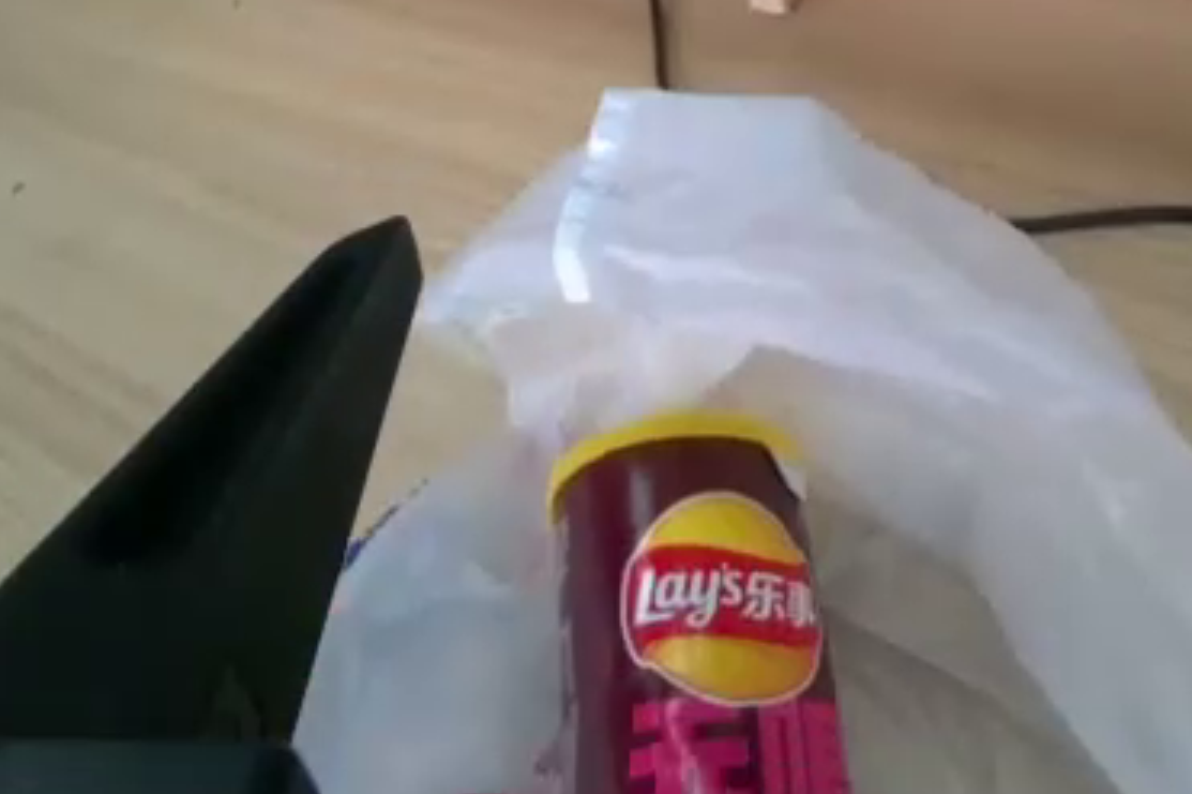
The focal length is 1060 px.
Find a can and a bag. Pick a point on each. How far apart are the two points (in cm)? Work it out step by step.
Can: at (705, 737), depth ≈ 19.9 cm
Bag: at (1097, 673), depth ≈ 22.4 cm
Gap across the image ≈ 8.2 cm
Depth gap = 22.4 − 19.9 = 2.5 cm
Straight-line distance = √(gap across the image² + depth gap²) = √(8.2² + 2.5²) = 8.6 cm
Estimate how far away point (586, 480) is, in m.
0.241
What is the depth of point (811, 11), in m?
0.470
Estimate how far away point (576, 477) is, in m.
0.244
